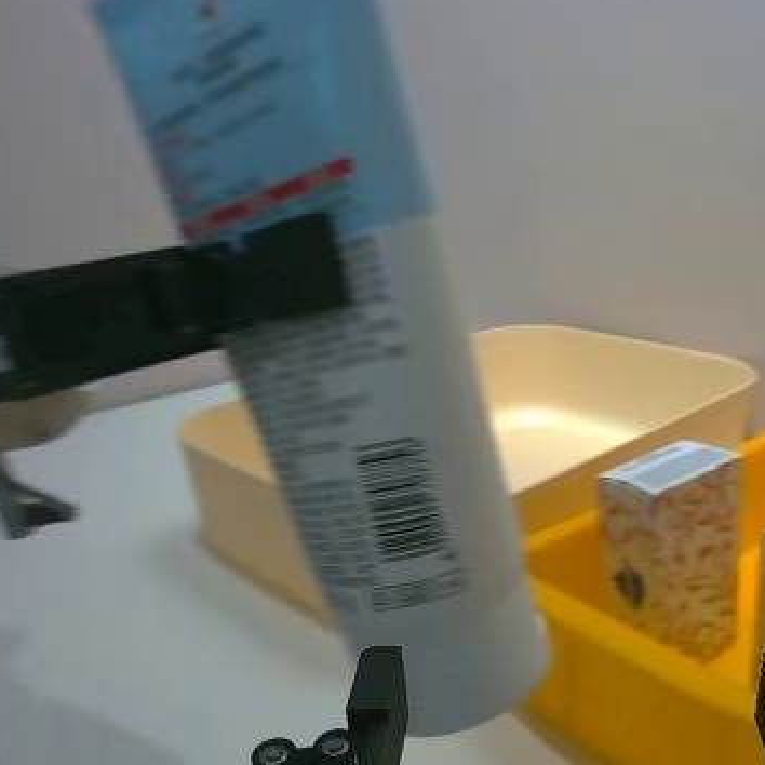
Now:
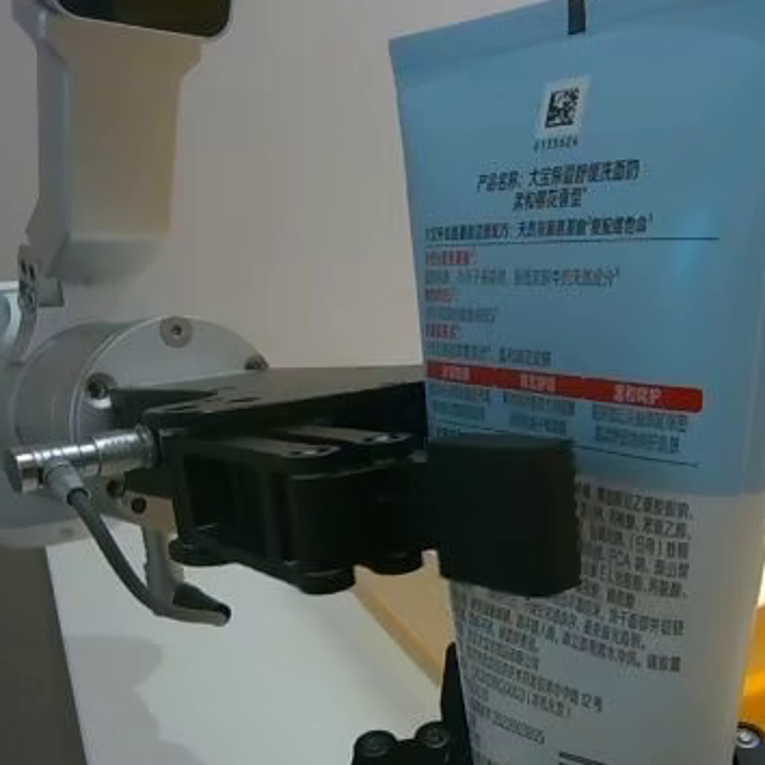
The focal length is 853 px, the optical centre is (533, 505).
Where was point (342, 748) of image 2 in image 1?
[215, 673]
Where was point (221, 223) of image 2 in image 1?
[4, 239]
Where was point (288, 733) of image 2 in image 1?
[162, 672]
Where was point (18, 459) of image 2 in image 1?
out of view
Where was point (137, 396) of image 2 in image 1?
out of view
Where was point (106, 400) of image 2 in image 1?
out of view
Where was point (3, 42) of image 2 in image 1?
out of view
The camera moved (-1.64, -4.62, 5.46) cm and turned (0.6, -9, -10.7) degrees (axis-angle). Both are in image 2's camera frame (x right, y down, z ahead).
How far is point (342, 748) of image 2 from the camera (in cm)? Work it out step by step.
Same point in image 1: (215, 673)
Lens distortion: small
With the camera's turn undone = (215, 673) rotated by (-0.6, 9, 10.7) degrees = (334, 627)
Disparity in y = 627 - 748 = -121 px
Pixels from centre = 627 - 505 = 122 px
Depth = (focal length × move down - pixels from centre × move ahead) / disparity = (853 × (-4.62) - 122 × 5.46) / (-121) = (-3940.86 - 666.12) / (-121) = -4606.98 / (-121) = 38.1 cm
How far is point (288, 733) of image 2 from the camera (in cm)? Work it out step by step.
Same point in image 1: (162, 672)
Lens distortion: small
With the camera's turn undone = (162, 672) rotated by (-0.6, 9, 10.7) degrees = (288, 616)
Disparity in y = 616 - 733 = -117 px
Pixels from centre = 616 - 505 = 111 px
Depth = (focal length × move down - pixels from centre × move ahead) / disparity = (853 × (-4.62) - 111 × 5.46) / (-117) = (-3940.86 - 606.06) / (-117) = -4546.92 / (-117) = 38.9 cm
